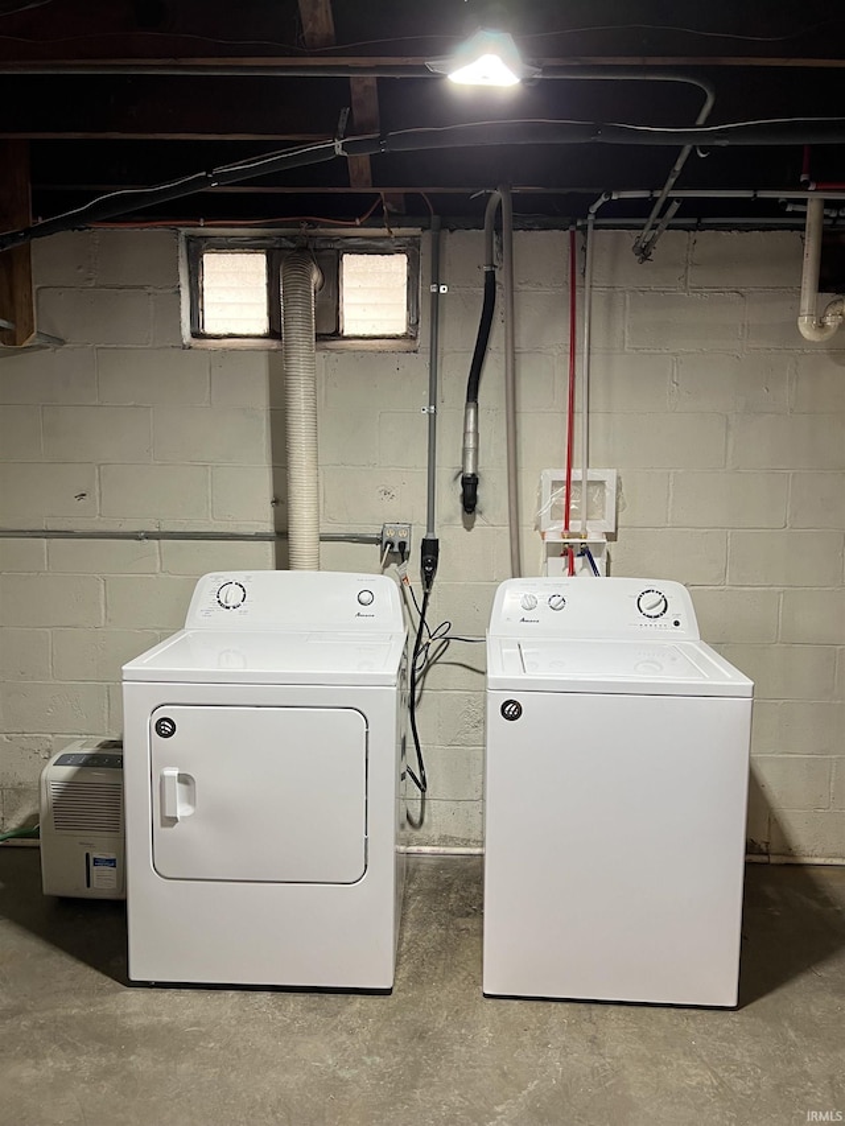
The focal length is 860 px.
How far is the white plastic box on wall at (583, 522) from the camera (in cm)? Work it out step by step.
Edge pixels: (579, 469), (579, 575)
Actual size ≈ 33.6 cm
Size in the image = 575 - 469 = 106 px
Depth = focal length * actual size / size in the image = 860 * 33.6 / 106 = 272.6 cm
